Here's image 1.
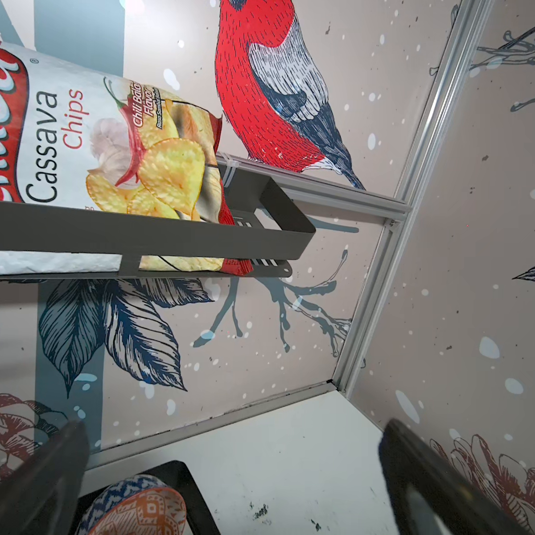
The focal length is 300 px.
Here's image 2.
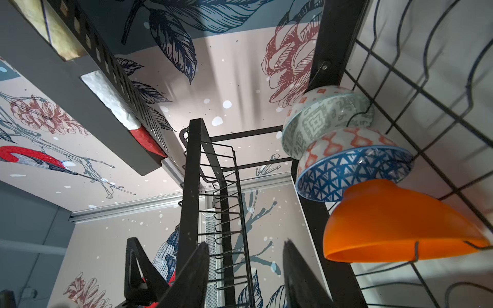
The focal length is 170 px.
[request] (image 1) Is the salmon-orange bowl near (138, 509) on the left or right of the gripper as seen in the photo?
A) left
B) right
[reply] A
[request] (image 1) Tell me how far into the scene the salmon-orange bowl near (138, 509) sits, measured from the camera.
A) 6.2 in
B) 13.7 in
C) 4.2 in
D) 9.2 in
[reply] B
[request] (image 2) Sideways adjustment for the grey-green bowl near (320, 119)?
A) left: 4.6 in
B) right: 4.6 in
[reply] B
